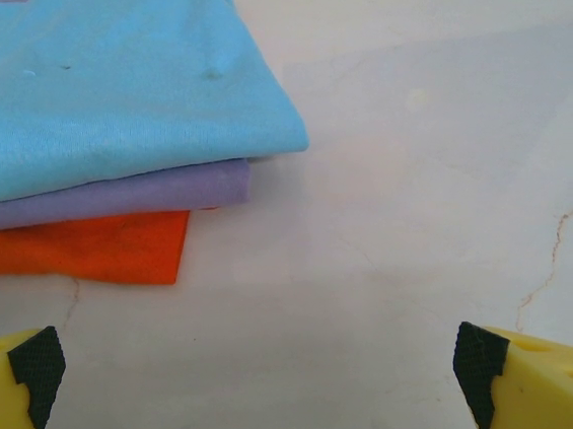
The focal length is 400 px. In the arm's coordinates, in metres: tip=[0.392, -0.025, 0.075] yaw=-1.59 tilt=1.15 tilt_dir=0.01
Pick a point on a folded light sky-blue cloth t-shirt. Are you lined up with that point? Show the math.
Folded light sky-blue cloth t-shirt: pixel (96, 89)
Going straight down, the gripper lands at: (268, 409)
Gap right in the picture ≈ -0.069 m
Gap up in the picture ≈ 0.117 m
Picture right, in the arm's axes = (cos(yaw), sin(yaw)) = (cos(-1.59), sin(-1.59)) = (-0.019, -1.000)
Picture up, in the arm's axes = (-sin(yaw), cos(yaw)) = (1.000, -0.019)
Move = gap right * picture right + gap up * picture up = -0.069 * (-0.019, -1.000) + 0.117 * (1.000, -0.019) = (0.118, 0.067) m
New position = tip + move = (0.392, -0.025) + (0.118, 0.067) = (0.510, 0.042) m
Distance to move = sqrt(0.118^2 + 0.067^2) = 0.136 m
Lined up (within 0.02 m)? 0.136 >= 0.02, so no
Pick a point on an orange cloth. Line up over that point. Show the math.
Orange cloth: pixel (76, 246)
Going straight down, the gripper lands at: (268, 409)
Gap right in the picture ≈ -0.081 m
Gap up in the picture ≈ 0.062 m
Picture right, in the arm's axes = (cos(yaw), sin(yaw)) = (cos(-1.59), sin(-1.59)) = (-0.019, -1.000)
Picture up, in the arm's axes = (-sin(yaw), cos(yaw)) = (1.000, -0.019)
Move = gap right * picture right + gap up * picture up = -0.081 * (-0.019, -1.000) + 0.062 * (1.000, -0.019) = (0.064, 0.080) m
New position = tip + move = (0.392, -0.025) + (0.064, 0.080) = (0.456, 0.055) m
Distance to move = sqrt(0.064^2 + 0.080^2) = 0.102 m
Lined up before the move (within 0.02 m)? 0.102 >= 0.02, so no
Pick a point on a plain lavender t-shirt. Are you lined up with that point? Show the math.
Plain lavender t-shirt: pixel (106, 199)
Going straight down, the gripper lands at: (268, 409)
Gap right in the picture ≈ -0.062 m
Gap up in the picture ≈ 0.073 m
Picture right, in the arm's axes = (cos(yaw), sin(yaw)) = (cos(-1.59), sin(-1.59)) = (-0.019, -1.000)
Picture up, in the arm's axes = (-sin(yaw), cos(yaw)) = (1.000, -0.019)
Move = gap right * picture right + gap up * picture up = -0.062 * (-0.019, -1.000) + 0.073 * (1.000, -0.019) = (0.074, 0.061) m
New position = tip + move = (0.392, -0.025) + (0.074, 0.061) = (0.466, 0.036) m
Distance to move = sqrt(0.074^2 + 0.061^2) = 0.096 m
Lined up (within 0.02 m)? 0.096 >= 0.02, so no
